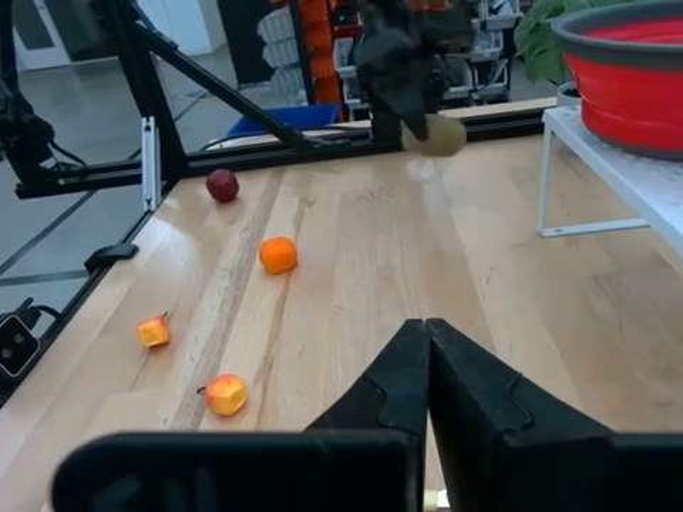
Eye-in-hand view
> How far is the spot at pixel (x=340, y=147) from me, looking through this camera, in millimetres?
I'd say 758 mm.
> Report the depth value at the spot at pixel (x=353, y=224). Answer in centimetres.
Close to 57.6 cm.
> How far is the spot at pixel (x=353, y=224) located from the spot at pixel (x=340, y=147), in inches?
My estimate is 9.0 in.
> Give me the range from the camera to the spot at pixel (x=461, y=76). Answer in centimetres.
The depth is 224.2 cm.
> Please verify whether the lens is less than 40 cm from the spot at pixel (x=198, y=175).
No.
